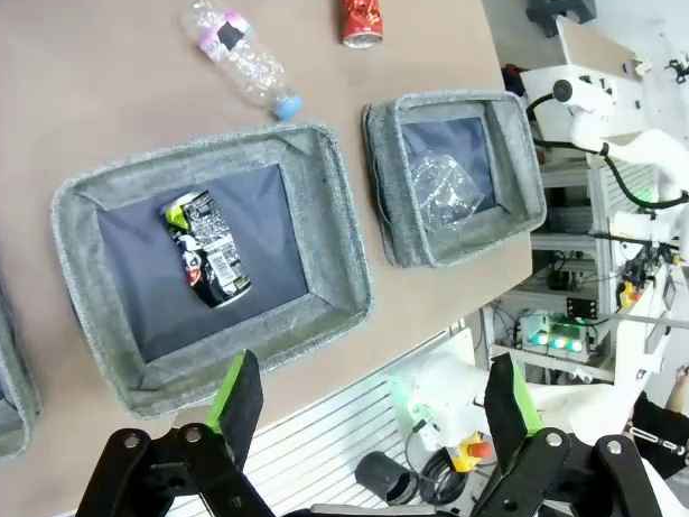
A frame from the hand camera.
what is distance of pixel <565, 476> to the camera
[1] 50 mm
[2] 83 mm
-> [2]
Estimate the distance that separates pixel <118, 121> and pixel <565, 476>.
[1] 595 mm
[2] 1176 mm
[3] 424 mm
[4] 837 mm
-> [3]
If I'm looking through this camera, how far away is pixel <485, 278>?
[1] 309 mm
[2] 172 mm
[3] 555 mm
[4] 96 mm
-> [3]
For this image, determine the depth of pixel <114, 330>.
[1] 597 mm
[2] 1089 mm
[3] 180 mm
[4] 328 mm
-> [4]
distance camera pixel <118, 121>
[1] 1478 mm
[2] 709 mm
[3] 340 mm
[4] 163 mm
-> [3]
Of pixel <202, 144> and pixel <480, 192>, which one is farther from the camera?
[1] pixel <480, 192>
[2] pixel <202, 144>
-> [1]
